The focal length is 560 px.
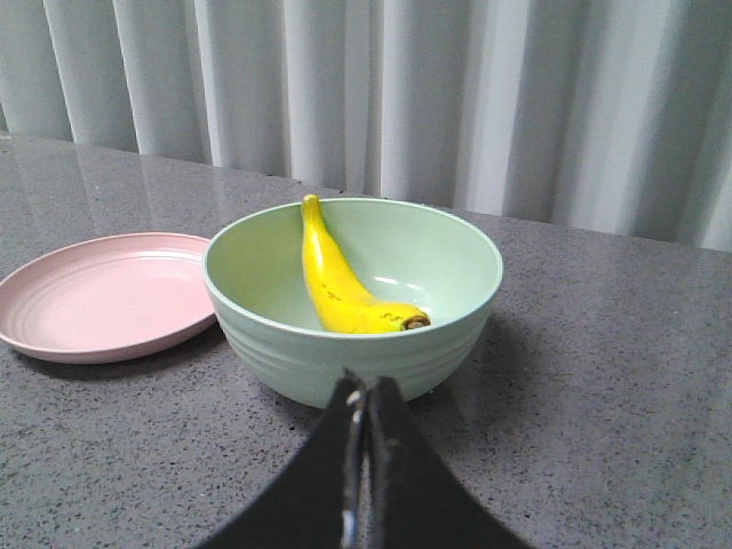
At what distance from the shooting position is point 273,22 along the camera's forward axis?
0.73 metres

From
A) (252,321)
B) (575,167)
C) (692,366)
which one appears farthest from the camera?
(575,167)

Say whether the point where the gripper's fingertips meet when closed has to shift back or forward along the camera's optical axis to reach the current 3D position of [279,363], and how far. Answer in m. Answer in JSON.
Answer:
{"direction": "forward", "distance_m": 0.191}

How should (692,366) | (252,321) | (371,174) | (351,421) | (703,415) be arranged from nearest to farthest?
(351,421) < (252,321) < (703,415) < (692,366) < (371,174)

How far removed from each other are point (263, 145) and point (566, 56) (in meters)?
0.42

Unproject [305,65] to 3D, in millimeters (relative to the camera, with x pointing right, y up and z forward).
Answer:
(-82, 249, 711)

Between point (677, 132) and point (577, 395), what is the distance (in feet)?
1.14

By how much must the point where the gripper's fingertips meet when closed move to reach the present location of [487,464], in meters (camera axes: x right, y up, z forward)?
(0.069, -0.089, 0.219)

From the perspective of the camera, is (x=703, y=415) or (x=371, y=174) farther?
(x=371, y=174)

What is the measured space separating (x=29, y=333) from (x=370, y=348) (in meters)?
0.30

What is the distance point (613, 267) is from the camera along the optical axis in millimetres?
568

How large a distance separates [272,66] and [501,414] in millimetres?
570

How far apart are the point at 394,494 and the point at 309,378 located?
0.24 meters

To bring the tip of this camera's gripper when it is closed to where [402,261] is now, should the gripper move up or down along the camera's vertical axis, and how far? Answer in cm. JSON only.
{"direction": "up", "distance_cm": 3.3}

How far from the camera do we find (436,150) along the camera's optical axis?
70.4cm

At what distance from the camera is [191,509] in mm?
304

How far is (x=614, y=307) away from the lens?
1.638ft

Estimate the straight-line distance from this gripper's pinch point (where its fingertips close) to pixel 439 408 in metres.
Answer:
0.27

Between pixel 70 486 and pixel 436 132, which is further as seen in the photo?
pixel 436 132

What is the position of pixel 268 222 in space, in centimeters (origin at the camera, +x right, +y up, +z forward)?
(-7.9, 3.1, 43.3)

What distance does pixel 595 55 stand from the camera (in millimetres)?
598

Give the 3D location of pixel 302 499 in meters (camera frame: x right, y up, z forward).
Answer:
(-0.009, -0.030, 0.072)

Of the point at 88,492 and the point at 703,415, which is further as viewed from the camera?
the point at 703,415

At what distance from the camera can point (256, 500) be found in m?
0.07

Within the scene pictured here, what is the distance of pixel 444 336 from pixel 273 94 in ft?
1.87

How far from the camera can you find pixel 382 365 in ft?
0.98

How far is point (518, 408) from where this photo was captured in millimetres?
380
